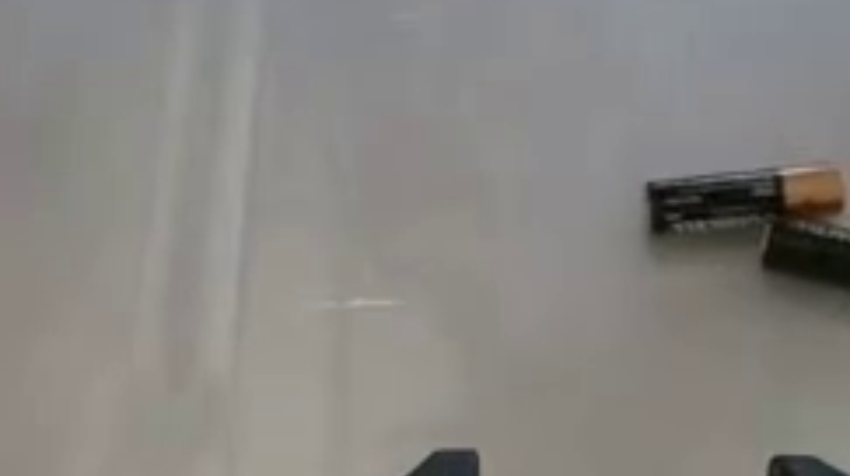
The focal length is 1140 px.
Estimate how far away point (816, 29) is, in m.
0.324
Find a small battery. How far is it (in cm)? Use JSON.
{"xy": [704, 204], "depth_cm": 27.9}
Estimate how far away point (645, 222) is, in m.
0.291
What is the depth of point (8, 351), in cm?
28.5
